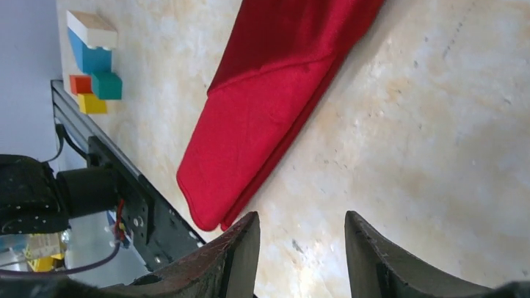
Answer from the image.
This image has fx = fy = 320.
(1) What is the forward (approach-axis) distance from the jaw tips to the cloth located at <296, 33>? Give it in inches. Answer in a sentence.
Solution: Moving straight along its axis, the tool tip reaches the level of the cloth located at <296, 33> after 3.7 in.
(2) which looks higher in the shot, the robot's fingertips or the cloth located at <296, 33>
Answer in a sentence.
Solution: In the shot, the cloth located at <296, 33> appears higher than the robot's fingertips.
